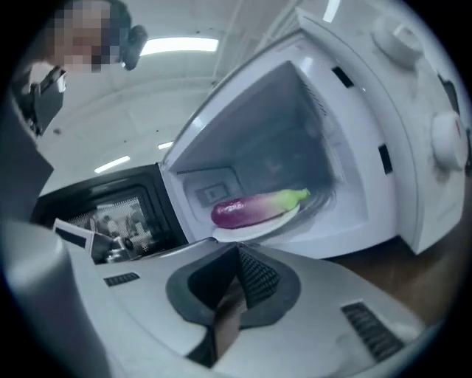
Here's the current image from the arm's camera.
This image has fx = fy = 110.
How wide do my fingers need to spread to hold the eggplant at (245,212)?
3.8 centimeters.

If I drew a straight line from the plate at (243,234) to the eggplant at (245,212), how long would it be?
3.1 centimeters.

